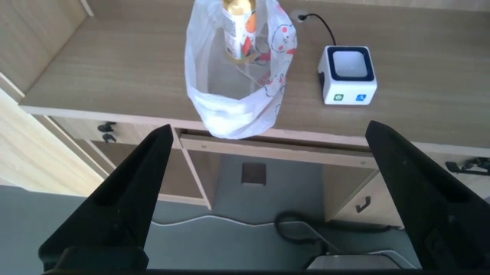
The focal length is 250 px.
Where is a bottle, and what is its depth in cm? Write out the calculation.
Position in the image: (246, 18)
Edges: (224, 31), (255, 31)
Apparent span = 255 − 224 = 31 px
True span ≈ 6.4 cm
Distance from the camera = focal length × true span / apparent span = 250 × 6.4 / 31 = 51.6 cm
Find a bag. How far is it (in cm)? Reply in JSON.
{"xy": [235, 92], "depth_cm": 53.3}
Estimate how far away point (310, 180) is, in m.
1.206
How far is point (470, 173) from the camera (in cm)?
54.4
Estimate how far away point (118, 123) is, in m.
0.547
